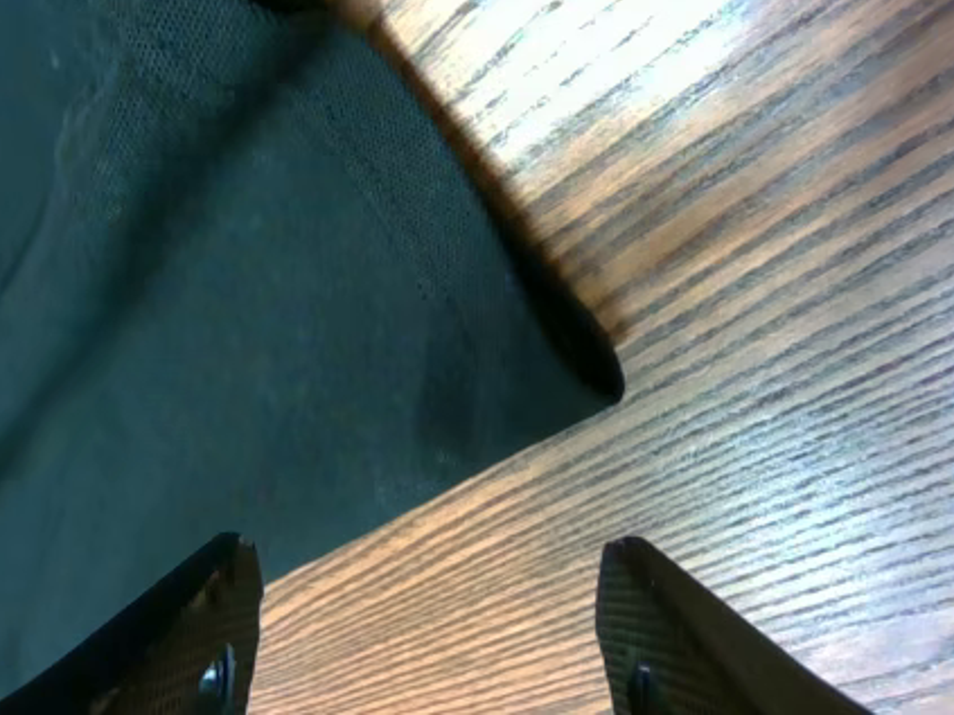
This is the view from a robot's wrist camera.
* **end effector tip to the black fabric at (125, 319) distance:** 4.5 inches
